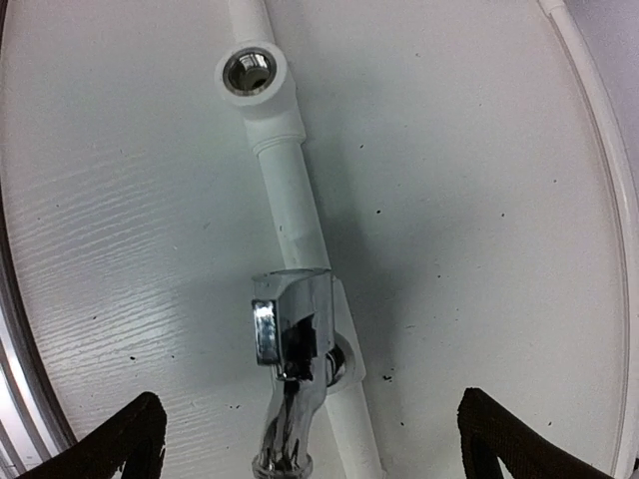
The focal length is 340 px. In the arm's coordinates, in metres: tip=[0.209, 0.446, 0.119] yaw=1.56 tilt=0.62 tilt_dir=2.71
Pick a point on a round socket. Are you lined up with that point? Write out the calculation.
Round socket: pixel (249, 71)
Spot straight below the gripper: (305, 394)
Offset right in the image ≈ -0.018 m
Offset up in the image ≈ 0.142 m
Image right, in the arm's axes = (cos(yaw), sin(yaw)) = (cos(1.56), sin(1.56)) = (0.011, 1.000)
Image up, in the arm's axes = (-sin(yaw), cos(yaw)) = (-1.000, 0.011)
Move = offset right × image right + offset up × image up = -0.018 × (0.011, 1.000) + 0.142 × (-1.000, 0.011) = (-0.142, -0.016) m
Target = tip + move = (0.209, 0.446) + (-0.142, -0.016) = (0.067, 0.430) m
Distance to move = √((-0.142)² + (-0.016)²) = 0.143 m
Lined up (within 0.02 m)? 0.143 ≥ 0.02, so no
